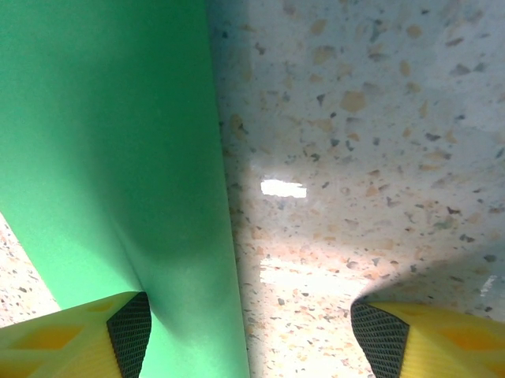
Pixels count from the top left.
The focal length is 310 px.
Are the gripper and the green sheet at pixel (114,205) aligned to within 1 in?
A) No
B) Yes
Answer:
A
